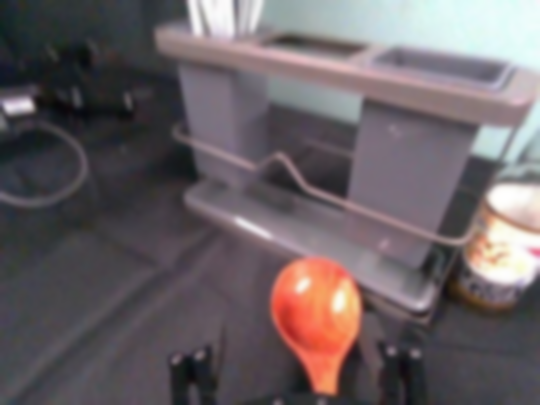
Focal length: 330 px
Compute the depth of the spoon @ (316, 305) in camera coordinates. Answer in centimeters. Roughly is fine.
22 cm.
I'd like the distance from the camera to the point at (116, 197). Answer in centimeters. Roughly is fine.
35 cm.
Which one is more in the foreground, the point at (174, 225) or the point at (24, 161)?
The point at (174, 225).
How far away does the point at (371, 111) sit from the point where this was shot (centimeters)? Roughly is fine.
18 cm.
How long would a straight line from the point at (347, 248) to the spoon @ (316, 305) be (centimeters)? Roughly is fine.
7 cm.
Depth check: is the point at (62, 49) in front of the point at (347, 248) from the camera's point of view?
No.
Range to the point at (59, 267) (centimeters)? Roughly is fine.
28 cm.
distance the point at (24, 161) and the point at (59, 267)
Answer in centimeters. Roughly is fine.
21 cm.
